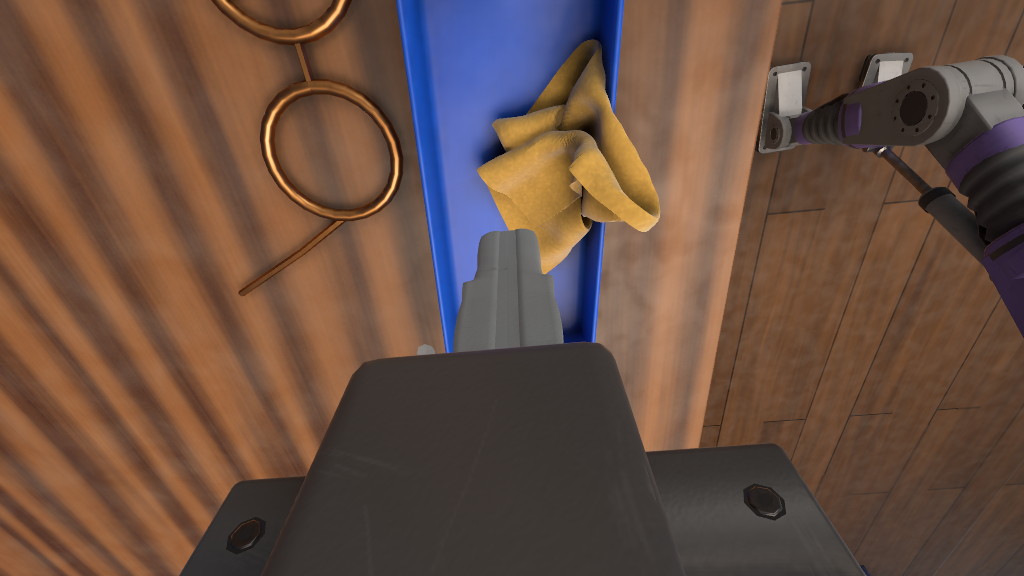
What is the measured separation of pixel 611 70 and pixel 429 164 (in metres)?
0.104

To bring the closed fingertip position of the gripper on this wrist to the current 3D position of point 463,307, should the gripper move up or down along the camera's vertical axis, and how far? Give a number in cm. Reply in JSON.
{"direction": "down", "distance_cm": 2.0}

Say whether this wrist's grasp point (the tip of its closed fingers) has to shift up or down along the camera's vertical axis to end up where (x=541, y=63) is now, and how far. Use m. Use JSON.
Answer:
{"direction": "up", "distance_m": 0.108}

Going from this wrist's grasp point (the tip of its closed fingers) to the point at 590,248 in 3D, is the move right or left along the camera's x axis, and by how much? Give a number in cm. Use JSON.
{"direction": "right", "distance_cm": 5.1}

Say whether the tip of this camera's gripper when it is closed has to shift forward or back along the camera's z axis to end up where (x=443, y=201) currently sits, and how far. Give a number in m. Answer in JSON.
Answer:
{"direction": "forward", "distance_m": 0.104}

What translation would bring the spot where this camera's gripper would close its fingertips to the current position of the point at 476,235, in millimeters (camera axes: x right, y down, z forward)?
(-23, -20, 118)

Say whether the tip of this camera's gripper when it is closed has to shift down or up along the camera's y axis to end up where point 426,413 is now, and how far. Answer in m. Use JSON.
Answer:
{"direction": "down", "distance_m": 0.028}

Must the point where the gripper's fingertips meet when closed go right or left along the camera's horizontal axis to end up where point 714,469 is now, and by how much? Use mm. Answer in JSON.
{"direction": "right", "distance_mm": 28}

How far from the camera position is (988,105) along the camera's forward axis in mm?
512

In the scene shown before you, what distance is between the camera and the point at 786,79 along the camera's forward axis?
0.886 metres

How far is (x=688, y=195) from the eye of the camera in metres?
0.276

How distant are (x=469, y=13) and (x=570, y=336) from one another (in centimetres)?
21.5

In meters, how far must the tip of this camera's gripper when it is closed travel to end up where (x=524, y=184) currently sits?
0.102

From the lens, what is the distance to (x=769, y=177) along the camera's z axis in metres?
1.020

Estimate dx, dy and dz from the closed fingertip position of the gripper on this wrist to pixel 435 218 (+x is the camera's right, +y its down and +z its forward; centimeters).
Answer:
(-4.4, -2.6, 8.2)

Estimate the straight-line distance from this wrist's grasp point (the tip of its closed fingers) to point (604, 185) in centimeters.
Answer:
7.1

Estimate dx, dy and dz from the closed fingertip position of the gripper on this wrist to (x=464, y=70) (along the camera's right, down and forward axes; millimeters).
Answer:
(-25, -105, 68)

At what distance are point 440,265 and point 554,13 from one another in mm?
150

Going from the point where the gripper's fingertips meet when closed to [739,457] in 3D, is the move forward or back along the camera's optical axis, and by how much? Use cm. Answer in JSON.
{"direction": "back", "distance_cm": 10.8}

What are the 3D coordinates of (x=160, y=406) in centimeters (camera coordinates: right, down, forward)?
(-30.2, 10.2, 36.9)
